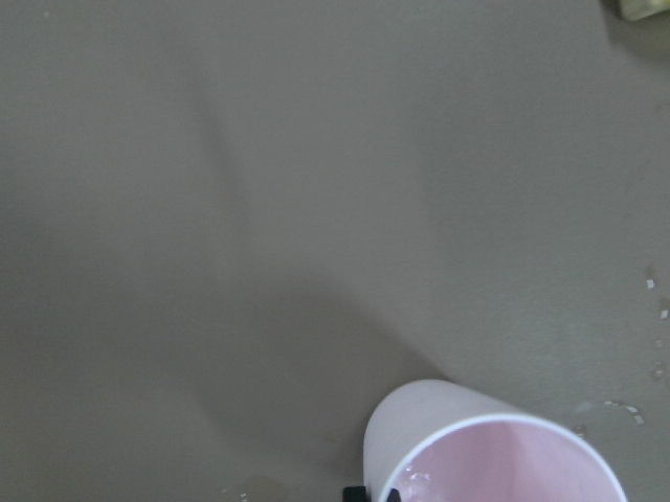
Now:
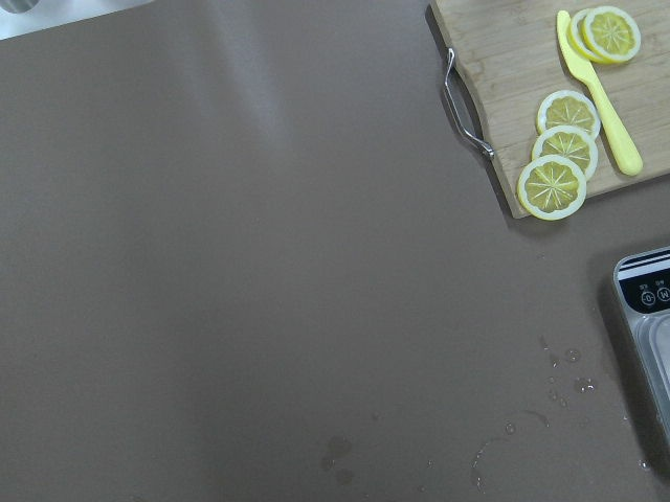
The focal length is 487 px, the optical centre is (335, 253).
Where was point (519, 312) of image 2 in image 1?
[614, 221]
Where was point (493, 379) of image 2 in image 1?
[557, 350]
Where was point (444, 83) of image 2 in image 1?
out of view
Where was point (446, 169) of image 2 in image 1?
out of view
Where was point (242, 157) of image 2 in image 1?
out of view
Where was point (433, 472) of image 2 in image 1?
out of view
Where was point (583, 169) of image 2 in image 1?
out of view
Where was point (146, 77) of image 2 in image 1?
out of view
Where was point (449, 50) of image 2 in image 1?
out of view
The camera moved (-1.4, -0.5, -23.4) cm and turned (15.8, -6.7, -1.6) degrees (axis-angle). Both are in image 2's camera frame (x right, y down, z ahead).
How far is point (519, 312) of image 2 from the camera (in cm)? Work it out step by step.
In image 1: (614, 221)
Lens distortion: small
With the camera's turn undone = (614, 221) rotated by (-15.8, 6.7, 1.6) degrees = (703, 370)
Parallax in x = 703 - 519 = 184 px
Pixels from centre = 703 - 335 = 368 px
Depth = (focal length * move right - pixels from centre * move ahead) / parallax = (487 * (-1.4) - 368 * (-23.4)) / 184 = (-681.8 - (-8611.2)) / 184 = 7929.4 / 184 = 43.1 cm
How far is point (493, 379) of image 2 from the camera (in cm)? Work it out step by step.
In image 1: (557, 350)
Lens distortion: small
With the camera's turn undone = (557, 350) rotated by (-15.8, 6.7, 1.6) degrees = (654, 523)
Parallax in x = 654 - 493 = 161 px
Pixels from centre = 654 - 335 = 319 px
Depth = (focal length * move right - pixels from centre * move ahead) / parallax = (487 * (-1.4) - 319 * (-23.4)) / 161 = (-681.8 - (-7464.6)) / 161 = 6782.8 / 161 = 42.1 cm
